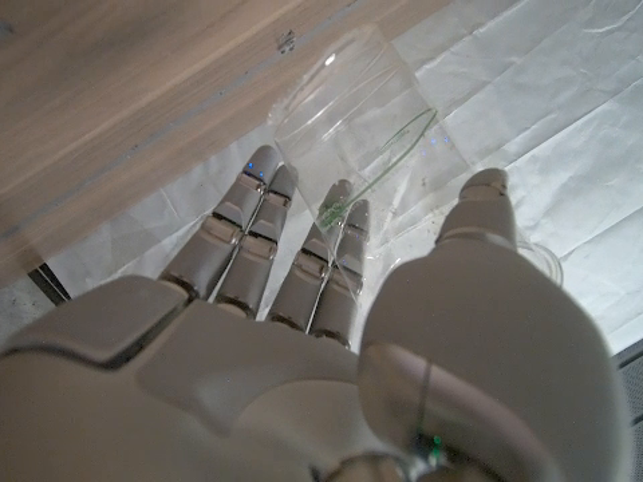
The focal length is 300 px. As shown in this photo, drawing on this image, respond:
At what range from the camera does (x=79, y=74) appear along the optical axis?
0.545 ft

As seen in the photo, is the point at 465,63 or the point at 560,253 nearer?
the point at 465,63

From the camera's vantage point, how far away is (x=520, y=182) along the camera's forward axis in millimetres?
663

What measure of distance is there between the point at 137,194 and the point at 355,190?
1.679 feet

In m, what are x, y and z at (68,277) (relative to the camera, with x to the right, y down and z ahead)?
(-0.511, 0.069, 0.563)

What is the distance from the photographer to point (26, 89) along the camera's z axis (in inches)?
5.96

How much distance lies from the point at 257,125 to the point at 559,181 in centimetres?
63.9

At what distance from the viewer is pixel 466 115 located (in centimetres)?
62.7

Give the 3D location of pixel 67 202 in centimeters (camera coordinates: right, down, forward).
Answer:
(-30.4, -4.2, 33.6)

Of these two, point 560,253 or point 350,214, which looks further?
point 560,253

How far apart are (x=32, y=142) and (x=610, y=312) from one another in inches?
41.72

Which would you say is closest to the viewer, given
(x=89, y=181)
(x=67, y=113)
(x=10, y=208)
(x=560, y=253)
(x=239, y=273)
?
(x=239, y=273)

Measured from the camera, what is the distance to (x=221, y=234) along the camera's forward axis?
0.114 metres

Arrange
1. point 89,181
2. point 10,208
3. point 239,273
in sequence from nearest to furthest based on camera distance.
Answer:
point 239,273
point 10,208
point 89,181

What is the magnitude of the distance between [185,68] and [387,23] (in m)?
0.357

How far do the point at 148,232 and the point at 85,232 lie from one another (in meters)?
0.105

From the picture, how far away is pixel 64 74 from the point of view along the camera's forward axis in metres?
0.159

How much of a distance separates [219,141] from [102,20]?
0.360 meters

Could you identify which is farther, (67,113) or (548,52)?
(548,52)

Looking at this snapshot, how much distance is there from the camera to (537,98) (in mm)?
641

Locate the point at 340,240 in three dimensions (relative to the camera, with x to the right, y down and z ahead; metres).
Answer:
(0.007, 0.000, 0.113)

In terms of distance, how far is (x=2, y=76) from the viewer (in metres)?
0.136

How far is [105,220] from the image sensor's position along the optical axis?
533 mm
